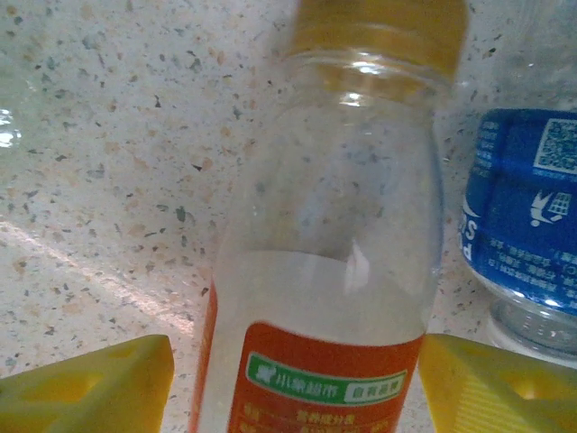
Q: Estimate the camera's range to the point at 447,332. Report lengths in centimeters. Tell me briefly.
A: Roughly 15.2 centimeters from the viewpoint.
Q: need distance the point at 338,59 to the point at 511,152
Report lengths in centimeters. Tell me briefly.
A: Roughly 5.3 centimeters.
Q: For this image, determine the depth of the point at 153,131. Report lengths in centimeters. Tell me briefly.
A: About 10.3 centimeters from the camera.
